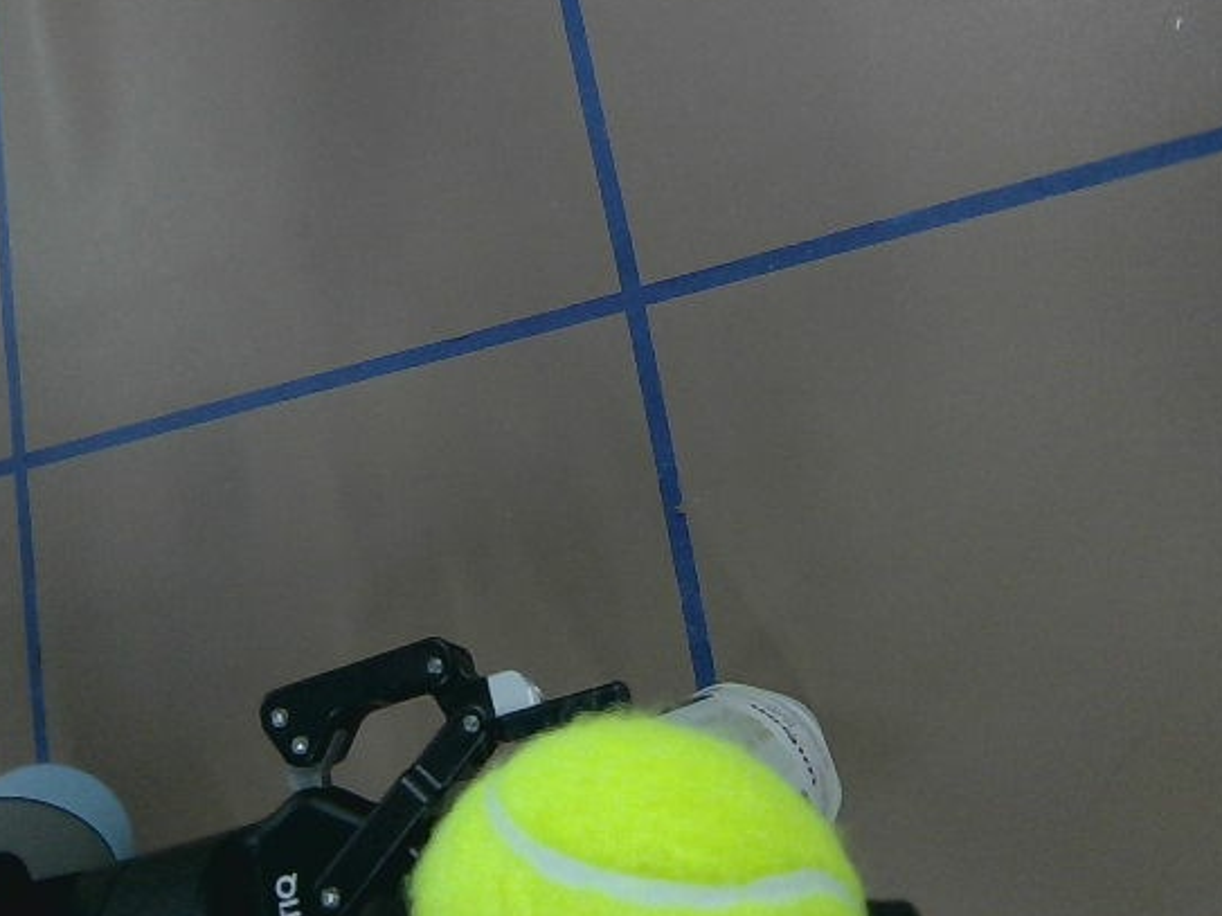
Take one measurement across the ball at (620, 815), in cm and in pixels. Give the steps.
Real size: about 5.3 cm
Edges: (444, 815), (820, 815)
Size in the image = 820 - 444 = 376 px
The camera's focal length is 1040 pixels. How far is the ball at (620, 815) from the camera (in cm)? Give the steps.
Depth = focal length * real size / size in the image = 1040 * 5.3 / 376 = 14.7 cm
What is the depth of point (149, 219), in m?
0.62
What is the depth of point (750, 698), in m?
0.42
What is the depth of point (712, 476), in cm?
47.9
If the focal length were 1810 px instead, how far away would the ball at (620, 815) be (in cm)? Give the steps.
Depth = focal length * real size / size in the image = 1810 * 5.3 / 376 = 25.5 cm
